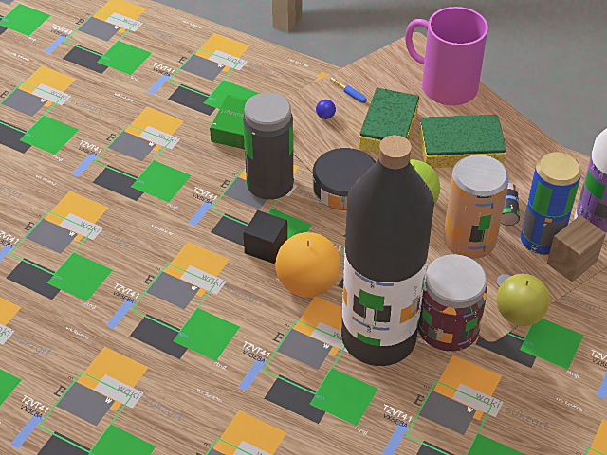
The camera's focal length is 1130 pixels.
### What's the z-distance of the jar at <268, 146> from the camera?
137cm

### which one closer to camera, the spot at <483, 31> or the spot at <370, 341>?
The spot at <370, 341>

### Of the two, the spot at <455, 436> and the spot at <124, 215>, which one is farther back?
The spot at <124, 215>

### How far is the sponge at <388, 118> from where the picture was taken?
151cm

